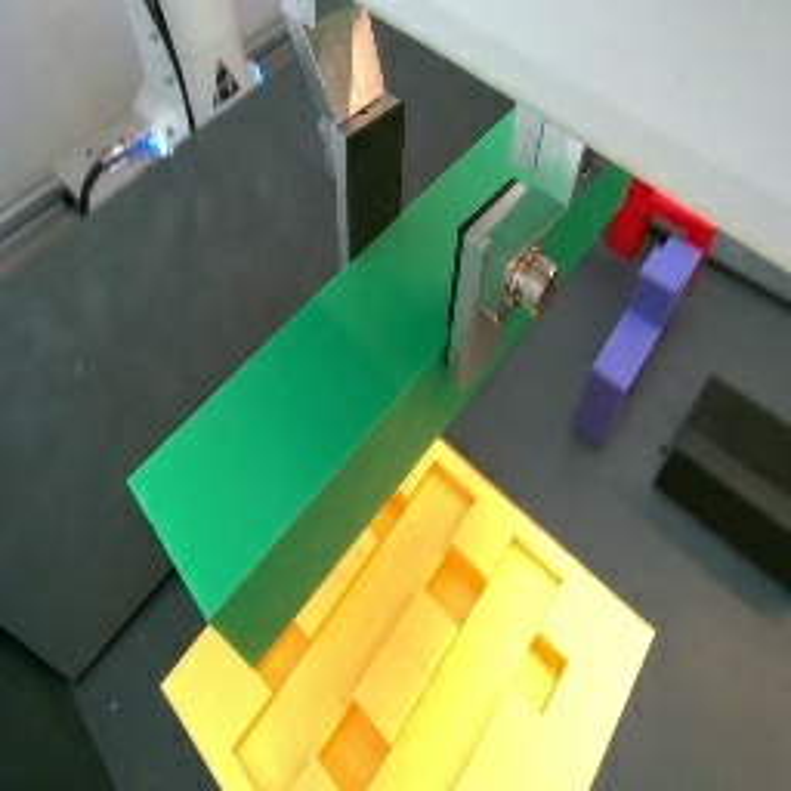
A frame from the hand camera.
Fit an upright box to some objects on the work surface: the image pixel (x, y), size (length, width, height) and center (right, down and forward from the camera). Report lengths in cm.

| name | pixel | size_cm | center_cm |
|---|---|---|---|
| purple plastic block | [625, 350] | [6.7, 3.1, 6.7] | [19.1, -0.7, 42.6] |

